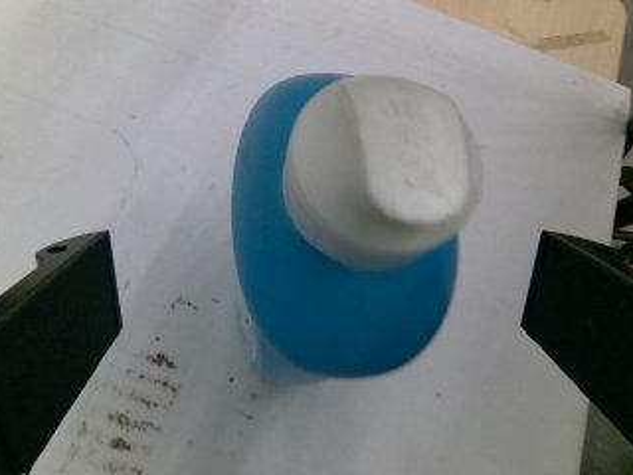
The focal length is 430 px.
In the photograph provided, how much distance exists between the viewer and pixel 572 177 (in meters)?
0.31

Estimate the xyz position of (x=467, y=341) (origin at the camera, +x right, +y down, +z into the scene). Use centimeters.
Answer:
(9.0, 6.2, 26.4)

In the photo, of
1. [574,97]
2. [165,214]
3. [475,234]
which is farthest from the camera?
[574,97]

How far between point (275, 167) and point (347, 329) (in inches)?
1.43

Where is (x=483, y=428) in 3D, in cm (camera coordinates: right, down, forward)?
(9.4, 10.8, 25.0)

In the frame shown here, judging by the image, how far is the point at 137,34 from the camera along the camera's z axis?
289 mm

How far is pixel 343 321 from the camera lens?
0.291 feet

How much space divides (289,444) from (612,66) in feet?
1.24

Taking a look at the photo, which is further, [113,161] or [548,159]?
[548,159]

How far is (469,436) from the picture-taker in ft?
0.81

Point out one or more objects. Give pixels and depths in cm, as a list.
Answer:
- white cap (384,165): 6.4 cm

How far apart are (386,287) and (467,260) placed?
0.21 metres

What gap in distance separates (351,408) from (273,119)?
0.627ft

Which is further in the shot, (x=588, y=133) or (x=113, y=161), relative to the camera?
(x=588, y=133)

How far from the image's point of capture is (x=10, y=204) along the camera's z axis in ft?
0.79

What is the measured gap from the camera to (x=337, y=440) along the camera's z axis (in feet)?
0.77

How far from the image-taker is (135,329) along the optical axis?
232 millimetres

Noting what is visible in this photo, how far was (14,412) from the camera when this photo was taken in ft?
0.20
